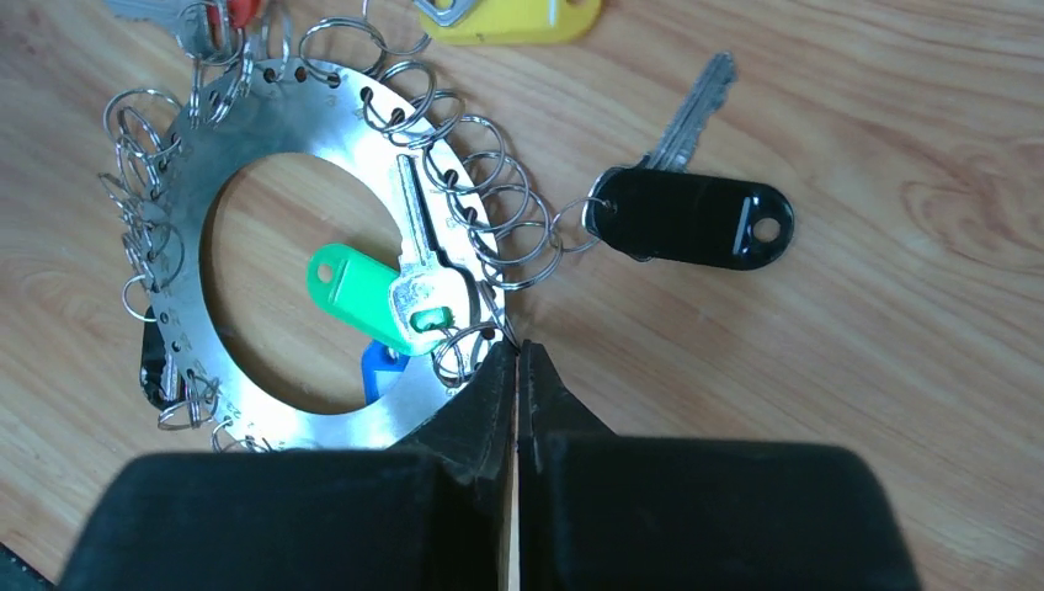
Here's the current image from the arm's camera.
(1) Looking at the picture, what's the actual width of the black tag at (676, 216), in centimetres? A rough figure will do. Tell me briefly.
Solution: In reality, the black tag at (676, 216) is 2 cm wide.
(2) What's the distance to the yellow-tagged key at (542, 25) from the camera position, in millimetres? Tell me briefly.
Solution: The camera sees the yellow-tagged key at (542, 25) at a depth of 129 mm.
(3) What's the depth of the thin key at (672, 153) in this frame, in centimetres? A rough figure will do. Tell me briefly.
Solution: In camera coordinates, the thin key at (672, 153) has a depth of 13 cm.
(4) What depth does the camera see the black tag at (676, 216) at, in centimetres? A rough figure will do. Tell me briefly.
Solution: The black tag at (676, 216) has a depth from the camera of 13 cm.
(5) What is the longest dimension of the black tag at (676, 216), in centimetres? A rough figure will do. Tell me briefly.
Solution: The physical length of the black tag at (676, 216) comes to roughly 5 cm.
